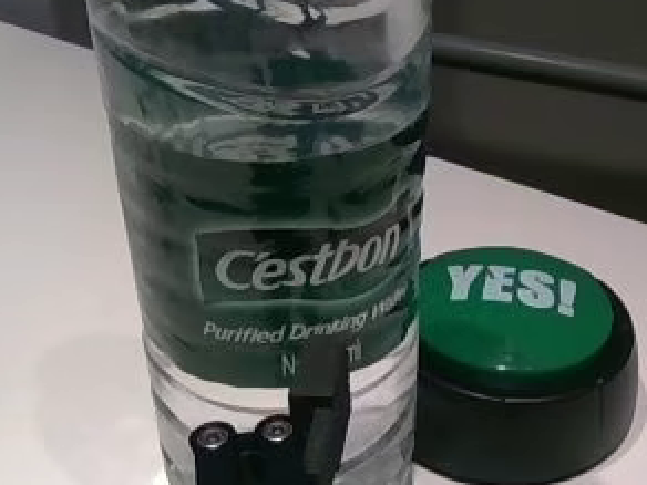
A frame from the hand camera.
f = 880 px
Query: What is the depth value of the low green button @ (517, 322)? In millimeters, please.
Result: 250 millimeters
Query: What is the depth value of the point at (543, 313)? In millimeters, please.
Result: 252 millimeters
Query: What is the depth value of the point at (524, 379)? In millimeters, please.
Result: 237 millimeters
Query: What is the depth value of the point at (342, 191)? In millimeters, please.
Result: 164 millimeters
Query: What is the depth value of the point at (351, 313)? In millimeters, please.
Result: 182 millimeters
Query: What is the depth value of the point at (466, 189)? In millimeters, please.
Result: 389 millimeters
